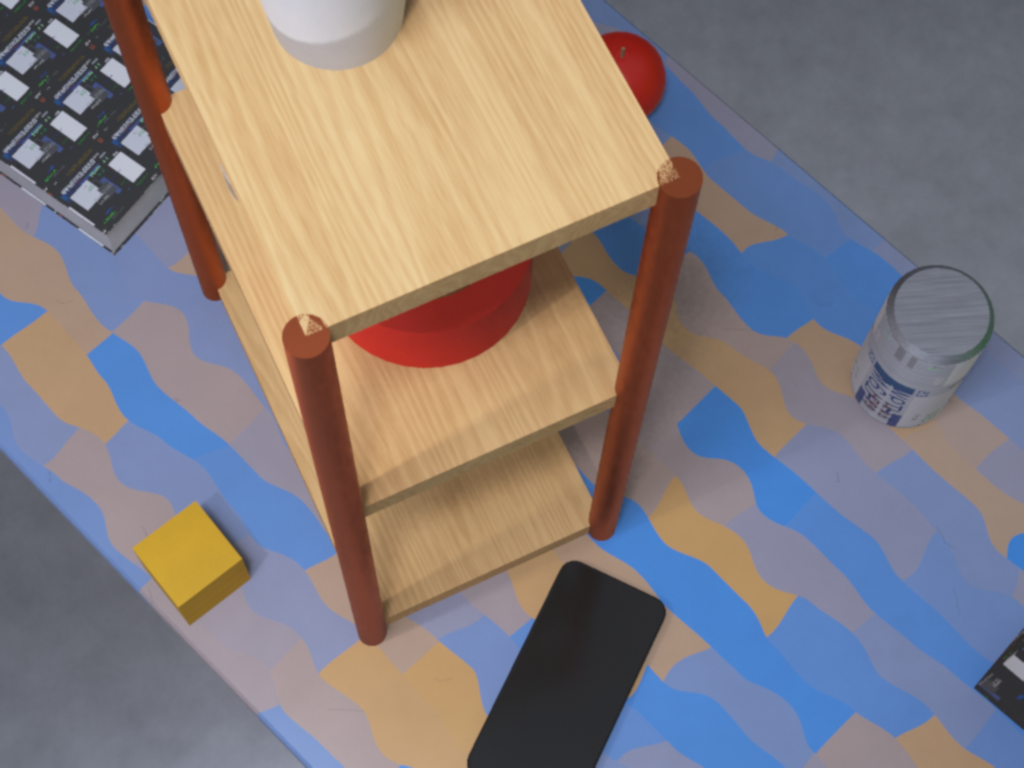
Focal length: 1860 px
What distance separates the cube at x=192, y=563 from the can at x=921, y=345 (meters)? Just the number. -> 0.461
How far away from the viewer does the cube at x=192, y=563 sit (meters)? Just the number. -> 1.137
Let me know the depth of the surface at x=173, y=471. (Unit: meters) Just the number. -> 1.208
